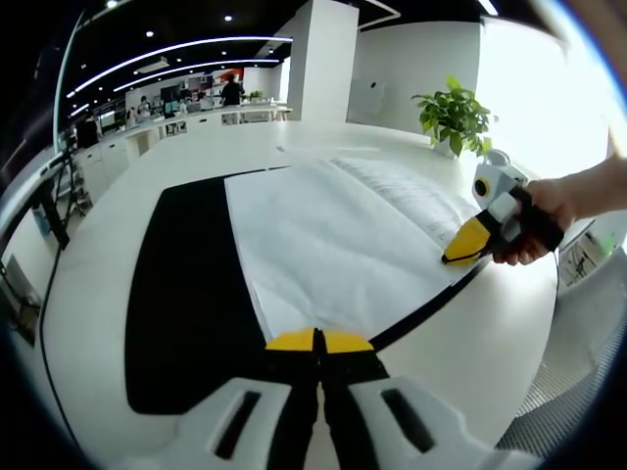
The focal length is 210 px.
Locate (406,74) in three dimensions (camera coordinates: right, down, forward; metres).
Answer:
(1.305, -2.342, 2.119)

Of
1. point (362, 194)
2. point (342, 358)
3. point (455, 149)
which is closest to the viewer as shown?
point (342, 358)

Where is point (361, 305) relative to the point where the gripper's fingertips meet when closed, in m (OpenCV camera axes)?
(0.028, -0.009, 0.022)

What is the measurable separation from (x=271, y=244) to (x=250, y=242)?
0.069ft

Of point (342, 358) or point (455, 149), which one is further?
point (455, 149)

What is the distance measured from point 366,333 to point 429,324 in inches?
2.12

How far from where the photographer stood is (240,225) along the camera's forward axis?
0.671 feet

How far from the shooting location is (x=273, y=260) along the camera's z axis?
168 mm

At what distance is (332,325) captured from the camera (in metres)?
0.12

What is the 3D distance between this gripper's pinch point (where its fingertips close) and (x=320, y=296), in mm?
31

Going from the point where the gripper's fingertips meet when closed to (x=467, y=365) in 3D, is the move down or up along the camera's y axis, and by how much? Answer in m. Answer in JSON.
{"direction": "down", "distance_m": 0.037}

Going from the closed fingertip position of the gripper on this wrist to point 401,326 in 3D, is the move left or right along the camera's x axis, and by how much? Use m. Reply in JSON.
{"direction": "right", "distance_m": 0.057}

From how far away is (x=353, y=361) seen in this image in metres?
0.07

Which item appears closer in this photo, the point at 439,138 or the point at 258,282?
the point at 258,282

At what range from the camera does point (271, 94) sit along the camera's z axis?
5667mm

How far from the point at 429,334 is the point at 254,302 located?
0.13 meters

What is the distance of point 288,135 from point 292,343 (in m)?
0.64

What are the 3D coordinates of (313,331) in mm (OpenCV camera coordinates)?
(-1, 52, 103)

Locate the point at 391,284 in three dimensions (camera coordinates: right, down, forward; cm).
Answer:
(5.9, 3.9, 15.2)

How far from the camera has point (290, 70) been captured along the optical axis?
2.36 m

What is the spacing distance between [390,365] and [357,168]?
30.5 cm

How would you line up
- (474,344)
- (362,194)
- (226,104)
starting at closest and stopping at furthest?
(474,344) < (362,194) < (226,104)

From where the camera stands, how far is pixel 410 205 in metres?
0.26

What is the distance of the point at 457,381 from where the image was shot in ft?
0.29

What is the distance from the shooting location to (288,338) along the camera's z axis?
0.10 meters

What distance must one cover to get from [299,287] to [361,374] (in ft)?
0.30

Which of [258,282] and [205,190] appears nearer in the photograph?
[258,282]
